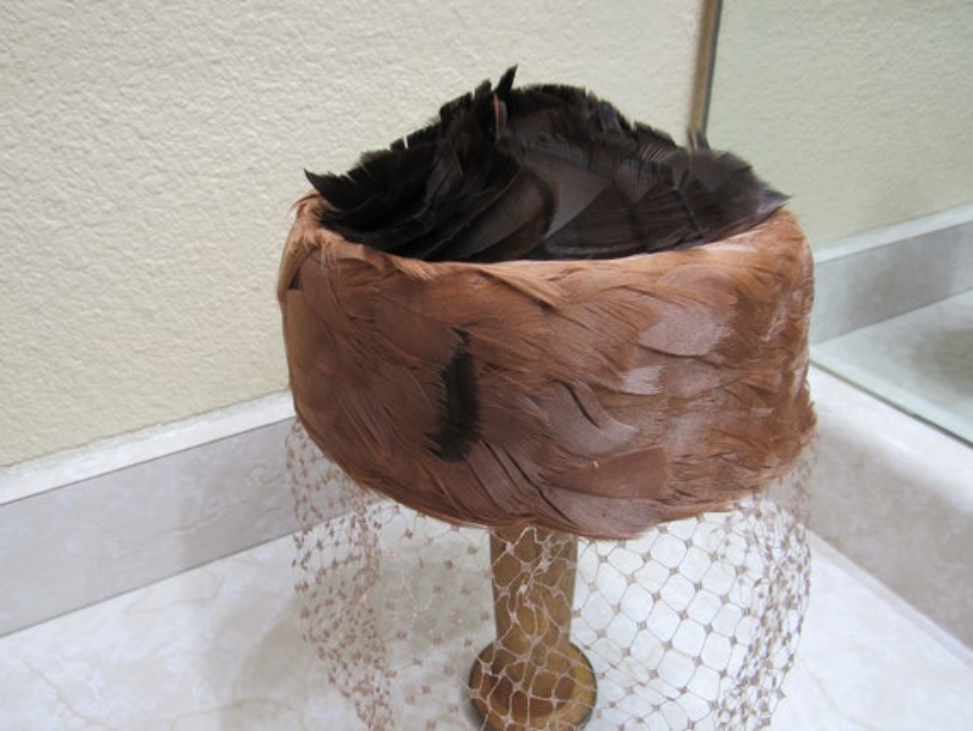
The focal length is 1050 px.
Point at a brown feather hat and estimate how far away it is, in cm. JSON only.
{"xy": [550, 325], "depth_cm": 36.0}
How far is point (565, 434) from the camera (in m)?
0.37
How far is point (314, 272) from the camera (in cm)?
39.6
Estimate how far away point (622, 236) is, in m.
0.38
